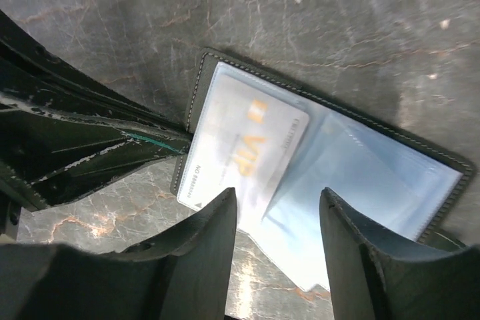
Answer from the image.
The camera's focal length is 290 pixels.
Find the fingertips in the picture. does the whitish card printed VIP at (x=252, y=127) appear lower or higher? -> higher
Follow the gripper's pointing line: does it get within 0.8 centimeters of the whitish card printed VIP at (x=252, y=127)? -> nope
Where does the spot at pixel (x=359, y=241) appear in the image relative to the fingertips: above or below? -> below
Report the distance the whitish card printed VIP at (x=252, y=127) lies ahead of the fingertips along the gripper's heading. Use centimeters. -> 3.8 centimeters
